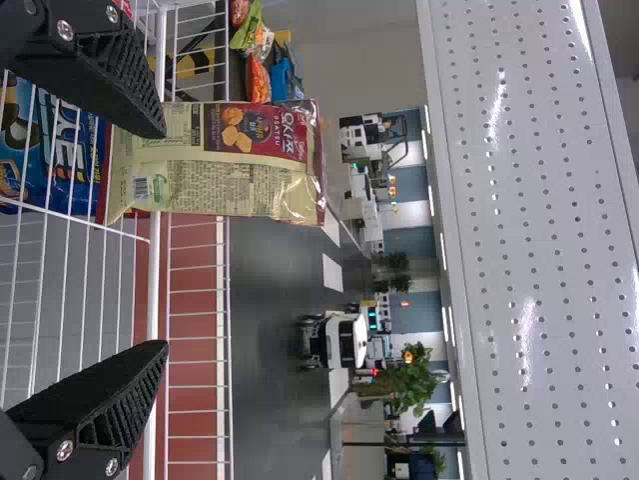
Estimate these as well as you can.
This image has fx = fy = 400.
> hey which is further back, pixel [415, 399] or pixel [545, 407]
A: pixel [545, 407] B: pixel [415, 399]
B: pixel [415, 399]
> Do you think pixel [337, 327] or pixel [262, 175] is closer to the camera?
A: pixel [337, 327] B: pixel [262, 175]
B: pixel [262, 175]
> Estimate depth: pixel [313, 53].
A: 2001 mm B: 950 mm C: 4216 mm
A: 2001 mm
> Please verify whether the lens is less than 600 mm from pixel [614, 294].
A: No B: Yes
B: Yes
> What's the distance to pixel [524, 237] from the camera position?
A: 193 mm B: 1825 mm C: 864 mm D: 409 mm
D: 409 mm
